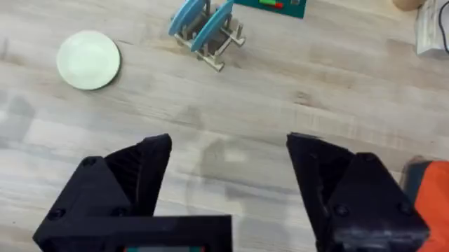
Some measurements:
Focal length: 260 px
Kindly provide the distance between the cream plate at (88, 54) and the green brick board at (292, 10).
Somewhere around 0.416 m.
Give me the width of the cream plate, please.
Close to 0.118 m.
